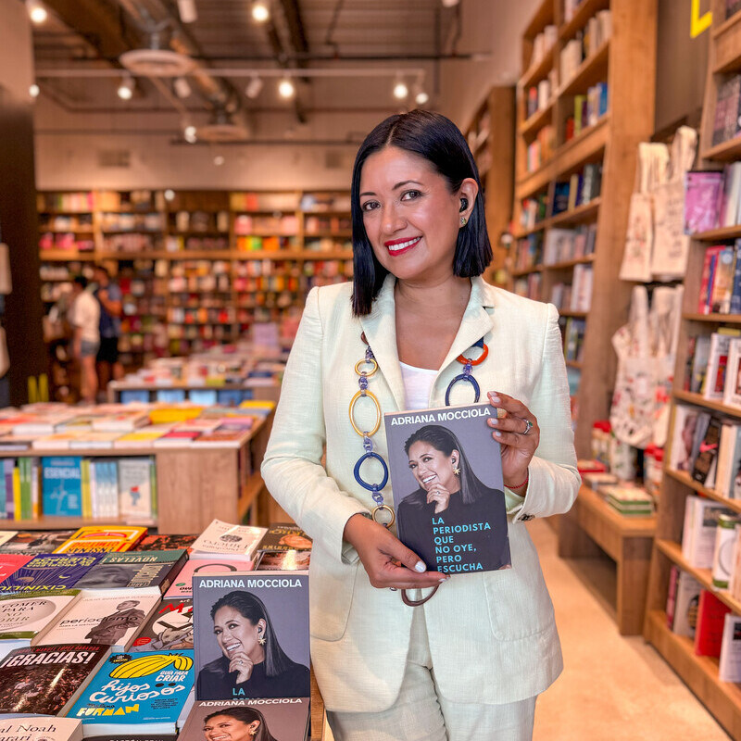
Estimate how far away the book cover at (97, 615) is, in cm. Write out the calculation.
Edges: (35, 644), (160, 595)
Physical size: about 27.7 cm
Apparent size = sqrt((160 - 35)^2 + (644 - 595)^2) = 134 px
Focal length: about 700 px
Depth = focal length * physical size / apparent size = 700 * 27.7 / 134 = 144.7 cm
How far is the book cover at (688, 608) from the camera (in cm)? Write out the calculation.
Edges: (690, 575), (681, 636)
Physical size: about 26.4 cm
Apparent size = sqrt((690 - 681)^2 + (636 - 575)^2) = 62 px
Depth = focal length * physical size / apparent size = 700 * 26.4 / 62 = 298.1 cm
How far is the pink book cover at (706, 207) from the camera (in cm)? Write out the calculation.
Edges: (704, 171), (702, 231)
Physical size: about 24.4 cm
Apparent size = sqrt((704 - 702)^2 + (231 - 171)^2) = 60 px
Depth = focal length * physical size / apparent size = 700 * 24.4 / 60 = 284.7 cm
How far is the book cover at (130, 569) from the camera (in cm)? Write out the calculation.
Edges: (74, 586), (186, 552)
Physical size: about 27.9 cm
Apparent size = sqrt((186 - 74)^2 + (586 - 552)^2) = 117 px
Depth = focal length * physical size / apparent size = 700 * 27.9 / 117 = 166.9 cm
